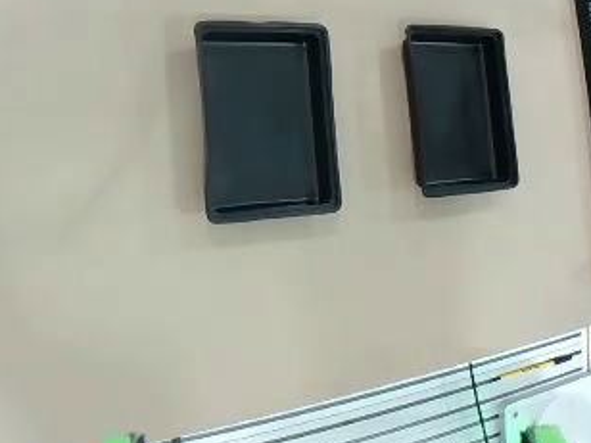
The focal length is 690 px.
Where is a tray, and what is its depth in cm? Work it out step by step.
Position in the image: (263, 71)
Endpoints: (261, 24), (274, 217)
Size in pixels = √((274 - 261)² + (217 - 24)²) = 193 px
Actual size ≈ 18.9 cm
Distance from the camera = focal length × actual size / size in pixels = 690 × 18.9 / 193 = 67.6 cm
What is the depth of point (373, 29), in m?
0.734
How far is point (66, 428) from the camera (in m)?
0.600
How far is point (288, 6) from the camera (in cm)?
68.8
